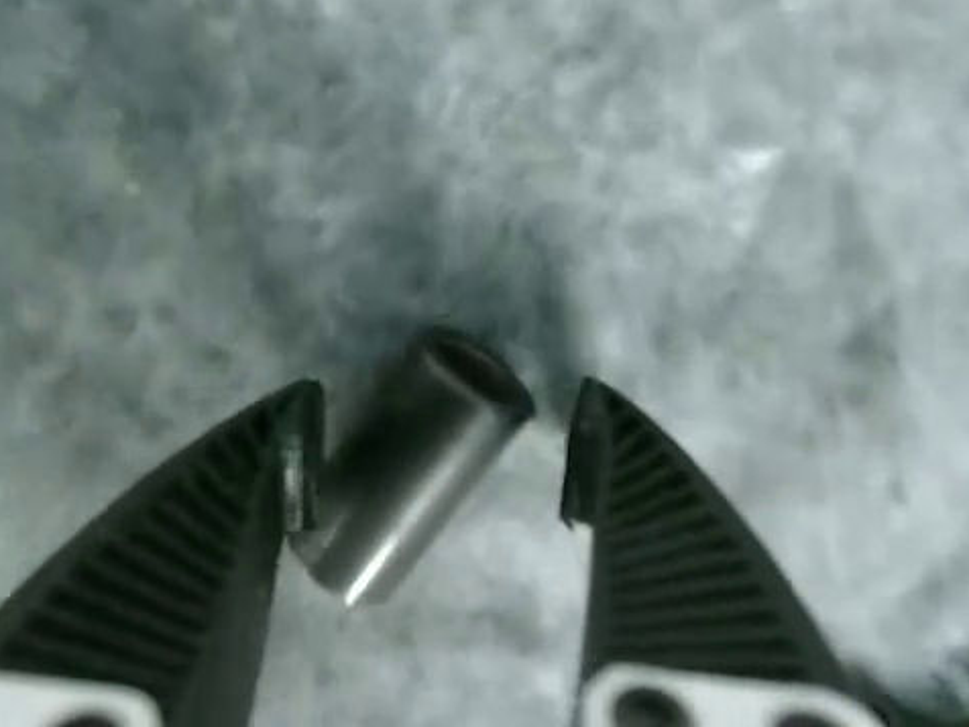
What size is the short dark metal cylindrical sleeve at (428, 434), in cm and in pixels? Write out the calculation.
Physical size ≈ 3.6 cm
Endpoints: (318, 579), (491, 353)
Size in the image = √((491 − 318)² + (579 − 353)²) = 285 px
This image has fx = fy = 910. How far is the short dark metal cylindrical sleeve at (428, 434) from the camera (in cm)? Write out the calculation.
Distance = focal length × physical size / size in the image = 910 × 3.6 / 285 = 11.5 cm
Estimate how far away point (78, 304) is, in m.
0.12
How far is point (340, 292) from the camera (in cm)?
12.0
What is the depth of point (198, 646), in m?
0.08
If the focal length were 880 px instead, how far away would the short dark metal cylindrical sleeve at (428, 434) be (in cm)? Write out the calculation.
Distance = focal length × physical size / size in the image = 880 × 3.6 / 285 = 11.1 cm
